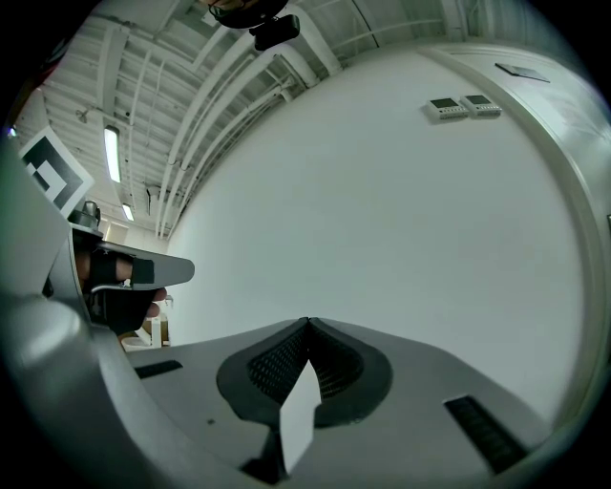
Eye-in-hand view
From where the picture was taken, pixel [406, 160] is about 247mm away.
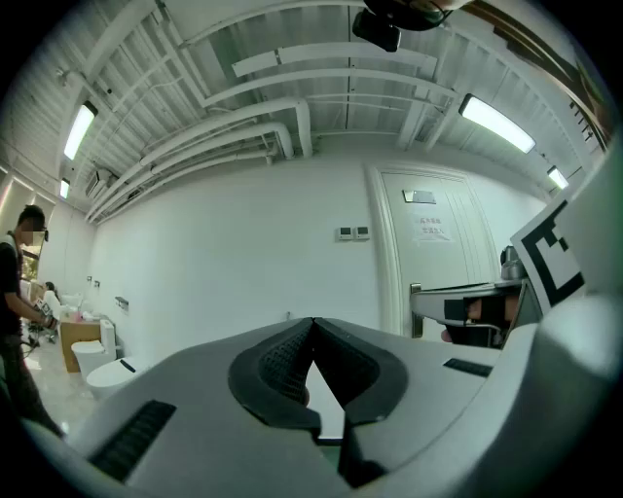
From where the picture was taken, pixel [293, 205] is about 1116mm away.
